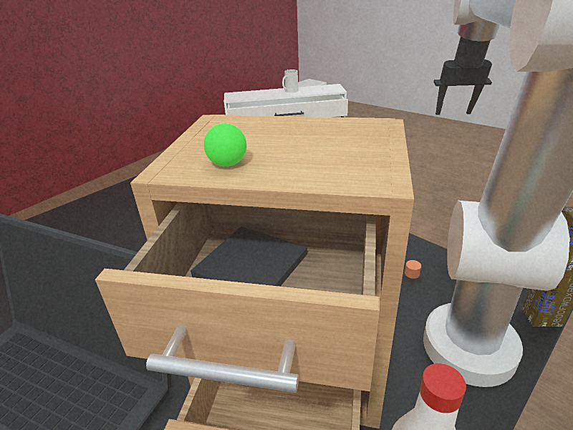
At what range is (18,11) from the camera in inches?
77.94

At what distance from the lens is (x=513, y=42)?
1.068ft

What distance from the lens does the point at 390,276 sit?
1.182 feet

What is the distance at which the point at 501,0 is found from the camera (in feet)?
1.524

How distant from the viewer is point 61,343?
0.615 meters

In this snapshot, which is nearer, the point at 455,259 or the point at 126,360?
the point at 455,259

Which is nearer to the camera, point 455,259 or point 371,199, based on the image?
point 371,199

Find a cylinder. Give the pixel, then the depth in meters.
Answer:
(412,269), 0.708 meters

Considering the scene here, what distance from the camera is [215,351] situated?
30.0 centimetres

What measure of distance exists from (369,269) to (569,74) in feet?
0.678

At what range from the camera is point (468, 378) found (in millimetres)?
530

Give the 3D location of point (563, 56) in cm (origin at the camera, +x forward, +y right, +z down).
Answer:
(27.7, 19.3, -11.0)

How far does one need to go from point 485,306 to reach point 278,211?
28.5 centimetres

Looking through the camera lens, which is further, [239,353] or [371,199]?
[371,199]

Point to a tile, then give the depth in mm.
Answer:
(251, 259), 406 mm

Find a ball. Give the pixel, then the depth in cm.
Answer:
[225,145], 35.2 cm

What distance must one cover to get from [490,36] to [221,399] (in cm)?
80.0

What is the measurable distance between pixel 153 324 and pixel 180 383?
313 millimetres

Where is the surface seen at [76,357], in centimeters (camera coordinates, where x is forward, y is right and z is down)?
(59.3, -31.3, 21.2)

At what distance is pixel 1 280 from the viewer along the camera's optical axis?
766 mm
